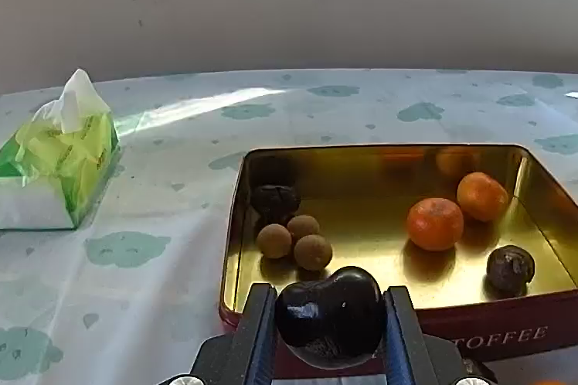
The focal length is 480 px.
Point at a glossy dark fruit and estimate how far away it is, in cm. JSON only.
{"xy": [331, 321], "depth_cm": 11.0}
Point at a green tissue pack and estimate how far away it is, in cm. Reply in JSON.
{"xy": [47, 175], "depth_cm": 33.3}
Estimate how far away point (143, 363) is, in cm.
24.6
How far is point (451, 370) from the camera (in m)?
0.089
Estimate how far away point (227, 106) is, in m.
0.575
